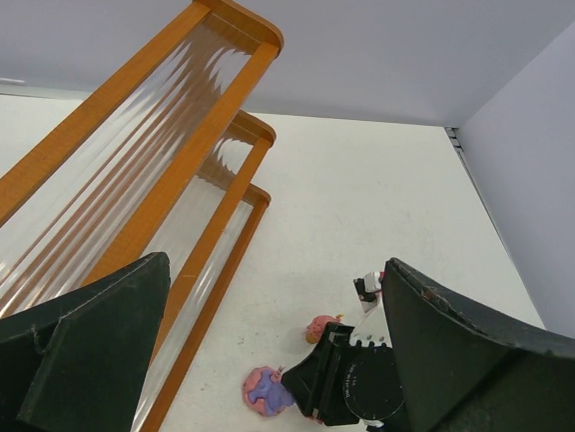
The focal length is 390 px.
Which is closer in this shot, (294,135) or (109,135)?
(109,135)

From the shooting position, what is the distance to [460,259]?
2.632 feet

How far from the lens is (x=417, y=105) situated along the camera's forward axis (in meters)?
0.930

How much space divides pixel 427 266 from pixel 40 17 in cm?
75.9

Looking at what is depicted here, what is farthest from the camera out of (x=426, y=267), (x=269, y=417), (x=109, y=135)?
(x=426, y=267)

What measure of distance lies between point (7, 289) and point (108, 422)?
19.5 cm

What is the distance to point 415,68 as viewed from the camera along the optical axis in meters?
0.819

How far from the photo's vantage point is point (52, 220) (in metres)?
0.280

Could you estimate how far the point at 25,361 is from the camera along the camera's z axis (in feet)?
0.226

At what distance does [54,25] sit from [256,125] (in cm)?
33.5

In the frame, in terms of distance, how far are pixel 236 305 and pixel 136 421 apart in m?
0.194

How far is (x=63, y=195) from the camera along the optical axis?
289 millimetres

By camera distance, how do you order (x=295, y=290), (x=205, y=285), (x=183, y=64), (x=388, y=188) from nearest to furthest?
(x=183, y=64), (x=205, y=285), (x=295, y=290), (x=388, y=188)

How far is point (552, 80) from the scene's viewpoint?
2.730ft

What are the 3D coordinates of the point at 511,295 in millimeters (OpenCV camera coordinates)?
(465, 164, 805)

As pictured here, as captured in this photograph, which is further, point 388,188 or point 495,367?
point 388,188

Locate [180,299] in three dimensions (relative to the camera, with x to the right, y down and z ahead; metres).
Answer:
(-0.110, 0.086, 0.402)

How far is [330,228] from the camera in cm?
71.9

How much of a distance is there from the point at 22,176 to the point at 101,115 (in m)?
0.078

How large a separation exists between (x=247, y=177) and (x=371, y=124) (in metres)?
0.504

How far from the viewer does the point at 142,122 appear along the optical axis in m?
0.351

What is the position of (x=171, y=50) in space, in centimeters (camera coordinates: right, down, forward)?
(-11.3, -16.0, 37.9)
